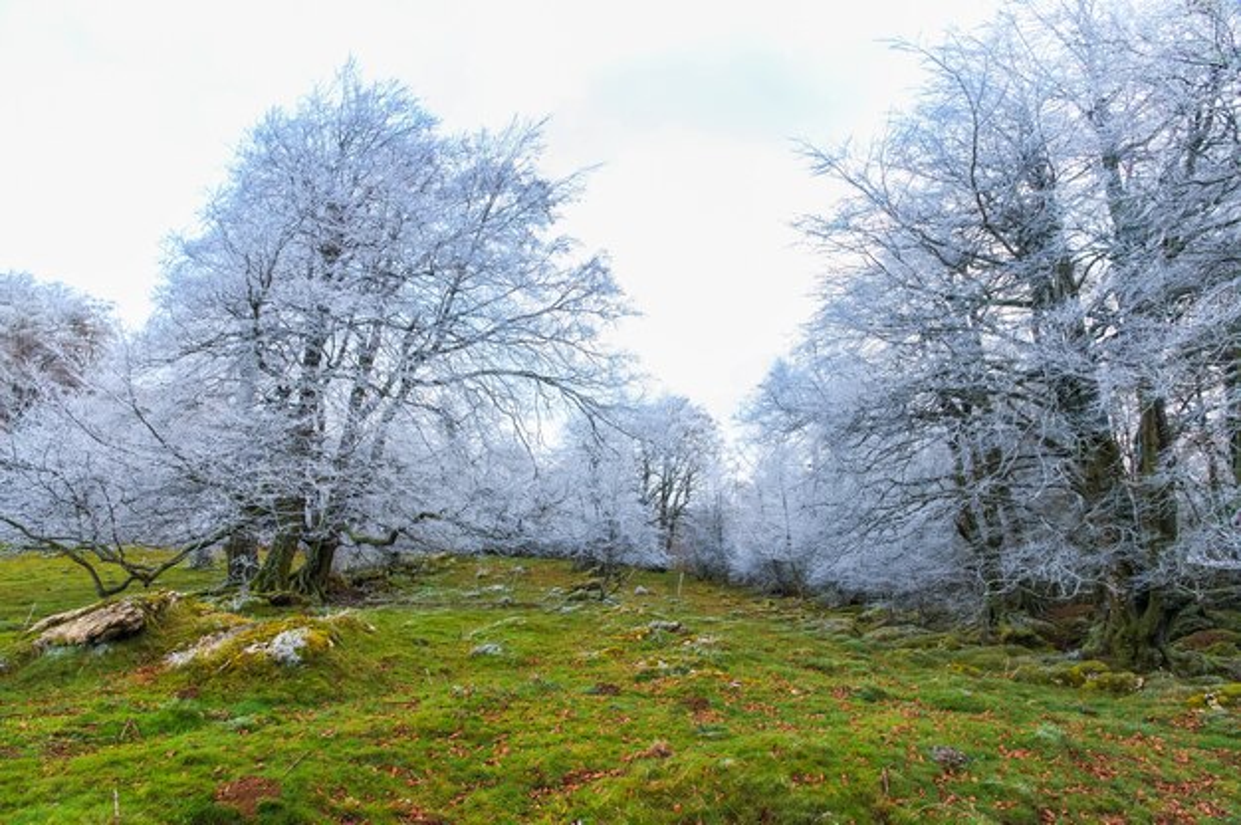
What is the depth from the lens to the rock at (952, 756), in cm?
680.5
